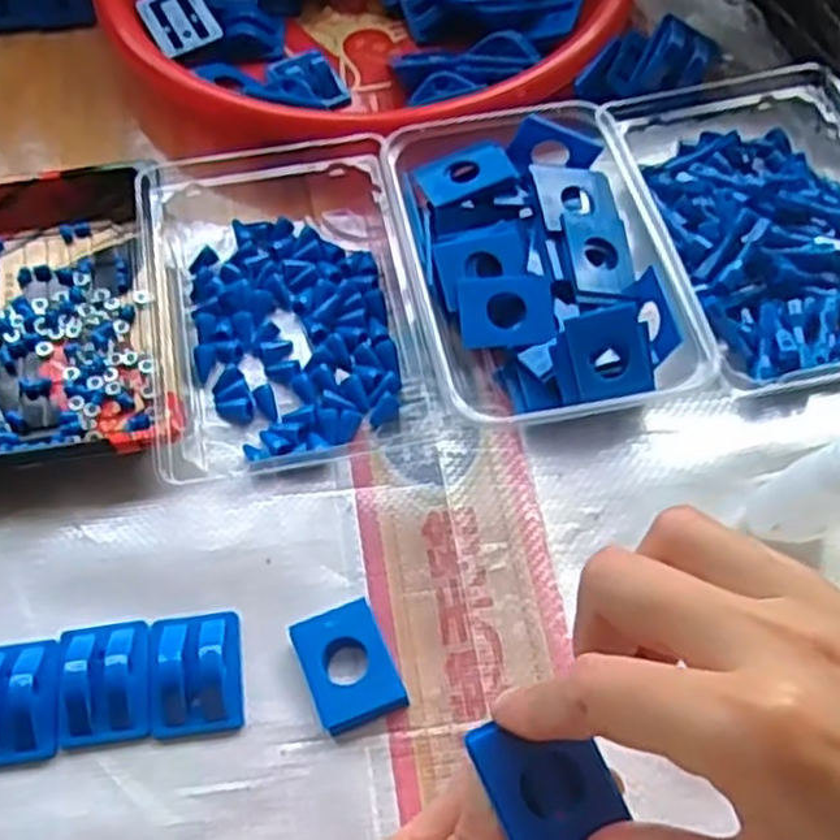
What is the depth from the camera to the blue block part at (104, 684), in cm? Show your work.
Edges: (104, 625), (104, 744)
Actual size across the view ≈ 4.5 cm
Size in pixels = 744 - 625 = 119 px
Focal length ≈ 920 px
Depth = focal length · actual size / size in pixels = 920 · 4.5 / 119 = 34.8 cm
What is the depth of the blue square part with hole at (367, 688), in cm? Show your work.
Edges: (326, 610), (370, 722)
Actual size across the view ≈ 4.5 cm
Size in pixels = √((370 - 326)² + (722 - 610)²) = 120 px
Depth = focal length · actual size / size in pixels = 920 · 4.5 / 120 = 34.5 cm
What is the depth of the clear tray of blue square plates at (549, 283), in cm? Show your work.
Edges: (500, 113), (590, 415)
Actual size across the view ≈ 14.3 cm
Size in pixels = √((590 - 500)² + (415 - 113)²) = 315 px
Depth = focal length · actual size / size in pixels = 920 · 14.3 / 315 = 41.8 cm
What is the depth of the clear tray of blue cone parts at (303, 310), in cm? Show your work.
Edges: (303, 144), (303, 468)
Actual size across the view ≈ 14.8 cm
Size in pixels = 468 - 144 = 324 px
Depth = focal length · actual size / size in pixels = 920 · 14.8 / 324 = 42.0 cm
